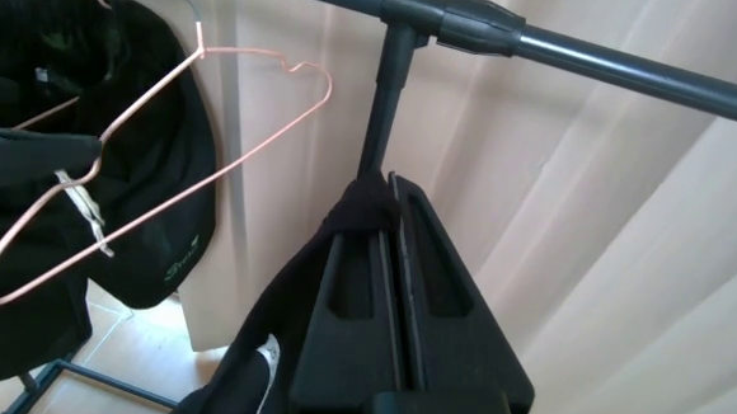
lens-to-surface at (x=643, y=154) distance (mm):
577
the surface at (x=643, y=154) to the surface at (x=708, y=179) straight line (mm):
100
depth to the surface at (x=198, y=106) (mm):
616
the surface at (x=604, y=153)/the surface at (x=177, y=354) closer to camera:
surface at (x=604, y=153)
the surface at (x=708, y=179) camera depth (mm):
584
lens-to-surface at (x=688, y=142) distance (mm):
552
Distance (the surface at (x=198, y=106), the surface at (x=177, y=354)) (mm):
860
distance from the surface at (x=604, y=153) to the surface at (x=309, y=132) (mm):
430
